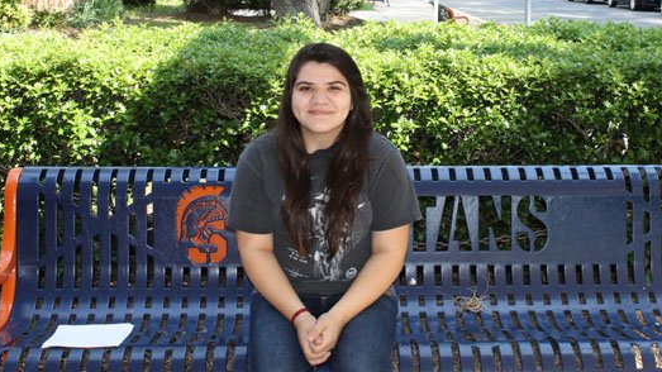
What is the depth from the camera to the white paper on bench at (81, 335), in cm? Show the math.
Opposite edges: (48, 338), (130, 335)
Real size across the line of sight ≈ 31.9 cm
Size in pixels = sqrt((130 - 48)^2 + (338 - 335)^2) = 82 px
Focal length ≈ 910 px
Distance from the camera = focal length * real size / size in pixels = 910 * 31.9 / 82 = 354.0 cm
